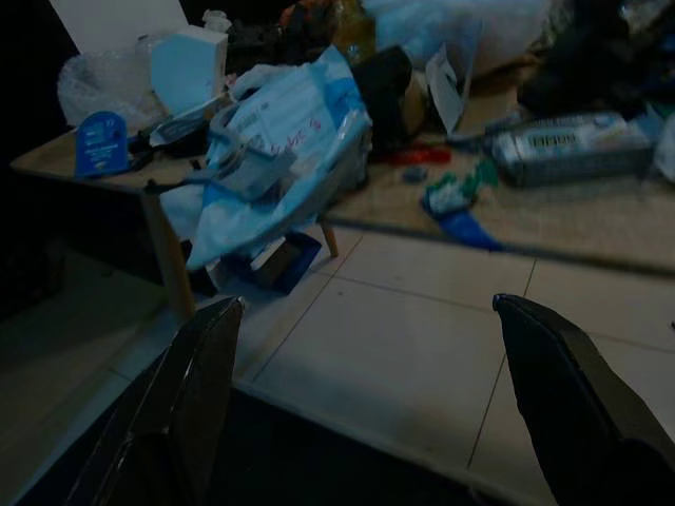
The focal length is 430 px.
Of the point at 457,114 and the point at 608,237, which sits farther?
the point at 457,114

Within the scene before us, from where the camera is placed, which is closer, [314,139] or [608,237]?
[608,237]

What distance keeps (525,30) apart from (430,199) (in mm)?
233

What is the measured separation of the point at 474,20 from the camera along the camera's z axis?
396 mm

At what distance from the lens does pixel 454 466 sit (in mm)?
825

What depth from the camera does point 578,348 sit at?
0.261 feet

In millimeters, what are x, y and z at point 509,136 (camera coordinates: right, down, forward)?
(127, -81, 318)

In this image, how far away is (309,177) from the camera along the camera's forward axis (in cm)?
34.1

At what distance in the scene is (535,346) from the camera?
0.290 ft

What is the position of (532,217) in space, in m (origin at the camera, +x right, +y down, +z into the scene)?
(0.132, -0.020, 0.293)

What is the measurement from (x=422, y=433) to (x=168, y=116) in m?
0.758

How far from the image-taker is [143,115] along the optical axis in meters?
0.659

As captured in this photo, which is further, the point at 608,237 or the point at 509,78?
the point at 509,78

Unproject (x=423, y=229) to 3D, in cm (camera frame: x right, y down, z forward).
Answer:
(6.2, -1.3, 31.2)

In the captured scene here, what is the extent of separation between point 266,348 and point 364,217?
3.086 feet

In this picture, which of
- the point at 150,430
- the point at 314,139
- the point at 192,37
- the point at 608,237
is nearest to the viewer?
the point at 150,430

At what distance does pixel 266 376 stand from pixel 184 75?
0.792 meters

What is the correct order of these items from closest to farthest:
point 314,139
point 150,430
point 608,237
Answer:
point 150,430, point 608,237, point 314,139

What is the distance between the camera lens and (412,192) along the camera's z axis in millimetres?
344

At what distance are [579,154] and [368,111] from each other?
6.82 inches

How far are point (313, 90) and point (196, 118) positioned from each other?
8.09 inches

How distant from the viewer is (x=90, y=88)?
668 mm

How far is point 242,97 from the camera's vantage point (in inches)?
18.90
